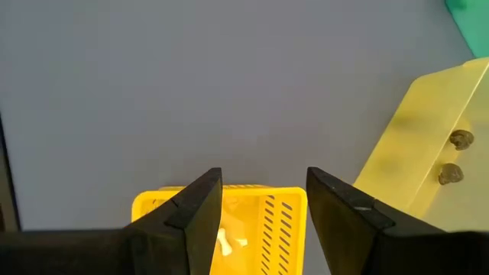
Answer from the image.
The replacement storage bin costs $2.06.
Tell me the sideways offset of the small yellow basket at (244, 220) relative to the end effector.
Should be 0.010 m left.
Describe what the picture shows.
Two dark gripper fingers reach in over a plain grey surface, with a slotted yellow basket holding a small white item between them, a pale yellow container with two brownish lumps on the right, and a bit of green in the top right corner.
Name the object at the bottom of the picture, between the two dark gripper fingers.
a yellow plastic basket
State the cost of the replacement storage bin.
The replacement storage bin costs $2.06.
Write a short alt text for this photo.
A robot gripper's dark fingers hover over a grey surface with yellow containers.
